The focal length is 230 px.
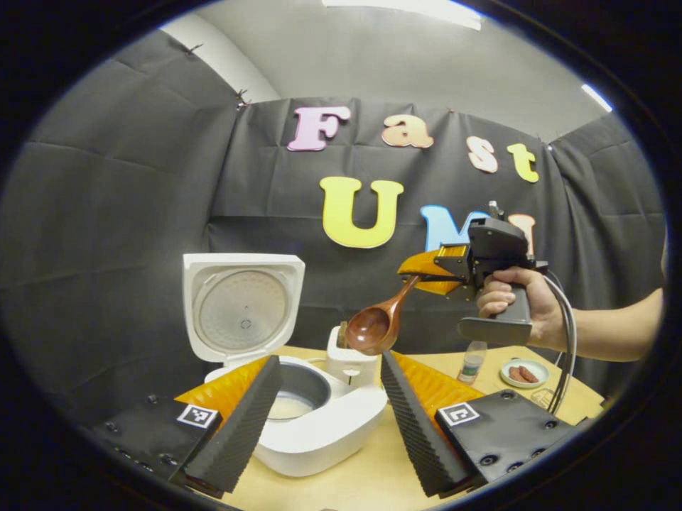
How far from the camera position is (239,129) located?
0.968 meters

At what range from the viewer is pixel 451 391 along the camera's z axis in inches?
3.26

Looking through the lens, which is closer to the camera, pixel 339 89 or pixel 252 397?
pixel 252 397

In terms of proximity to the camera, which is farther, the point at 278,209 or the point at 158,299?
the point at 278,209

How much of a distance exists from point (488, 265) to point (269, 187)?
96.1 centimetres

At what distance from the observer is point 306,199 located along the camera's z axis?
95.9 cm

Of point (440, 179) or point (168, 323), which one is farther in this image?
point (440, 179)

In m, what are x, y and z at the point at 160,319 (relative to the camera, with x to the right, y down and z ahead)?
(-0.706, 0.281, 0.644)

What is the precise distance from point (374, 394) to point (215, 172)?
3.809 feet

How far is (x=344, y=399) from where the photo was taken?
0.304 meters

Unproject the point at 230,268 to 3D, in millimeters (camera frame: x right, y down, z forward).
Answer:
(-191, 25, 359)

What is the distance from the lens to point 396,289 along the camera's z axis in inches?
36.98

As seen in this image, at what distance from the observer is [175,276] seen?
739 millimetres

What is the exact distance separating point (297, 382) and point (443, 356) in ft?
2.147

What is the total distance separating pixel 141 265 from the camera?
57.9 cm

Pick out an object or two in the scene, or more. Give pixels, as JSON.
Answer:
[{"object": "white rice cooker", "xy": [327, 433]}, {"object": "brown wooden spoon", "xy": [373, 328]}]

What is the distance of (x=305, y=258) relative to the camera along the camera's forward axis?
947mm

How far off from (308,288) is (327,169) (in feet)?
1.992
